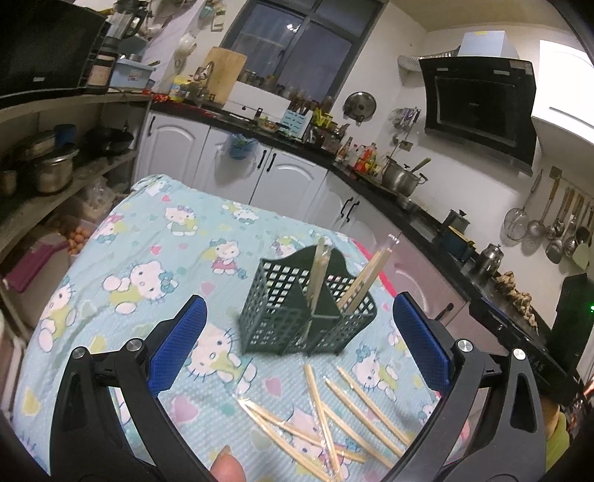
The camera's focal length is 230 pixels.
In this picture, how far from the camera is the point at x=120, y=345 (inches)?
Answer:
7.8 inches
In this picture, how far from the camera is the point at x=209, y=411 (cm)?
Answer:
19.0 centimeters
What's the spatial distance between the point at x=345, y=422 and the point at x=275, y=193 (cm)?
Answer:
140.4 centimeters
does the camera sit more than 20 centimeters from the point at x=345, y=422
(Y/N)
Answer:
Y
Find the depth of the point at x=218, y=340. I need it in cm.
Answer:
28.7 centimeters
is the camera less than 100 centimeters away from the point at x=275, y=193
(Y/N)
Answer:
N
